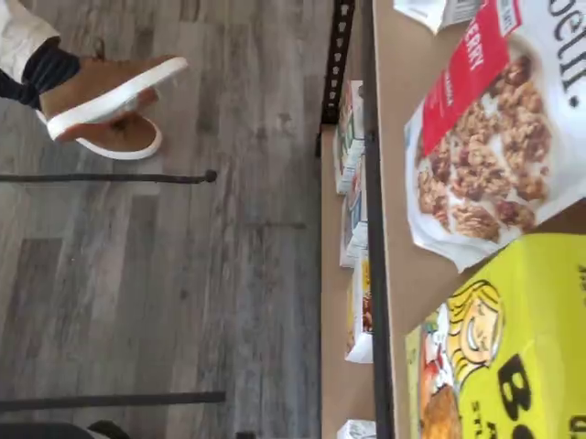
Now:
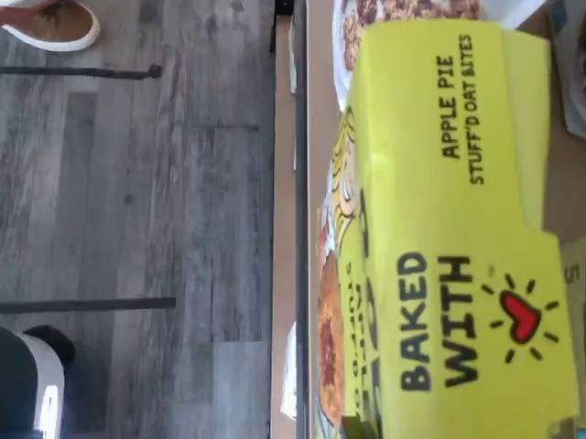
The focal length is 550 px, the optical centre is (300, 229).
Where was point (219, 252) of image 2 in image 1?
[268, 346]
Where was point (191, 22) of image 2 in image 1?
[243, 131]
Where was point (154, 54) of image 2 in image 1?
[210, 160]
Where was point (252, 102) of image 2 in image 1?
[299, 203]
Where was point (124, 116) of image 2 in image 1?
[181, 217]
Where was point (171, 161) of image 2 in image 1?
[224, 258]
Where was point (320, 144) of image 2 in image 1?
[397, 273]
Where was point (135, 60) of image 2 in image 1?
[193, 166]
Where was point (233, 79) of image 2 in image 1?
[282, 181]
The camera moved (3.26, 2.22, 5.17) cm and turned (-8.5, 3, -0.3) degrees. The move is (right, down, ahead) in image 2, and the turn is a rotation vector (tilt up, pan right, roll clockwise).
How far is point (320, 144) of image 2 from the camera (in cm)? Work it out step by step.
Same point in image 1: (397, 273)
Lens distortion: small
With the camera's turn undone = (397, 273) rotated by (8.5, -3, 0.3) degrees = (367, 192)
Disparity in y = 192 - 144 = 48 px
Pixels from centre = 192 - 229 = -37 px
Depth = (focal length × move down - pixels from centre × move ahead) / disparity = (550 × 2.22 - (-37) × 5.17) / 48 = (1221 - (-191.29)) / 48 = 1412.29 / 48 = 29.4 cm
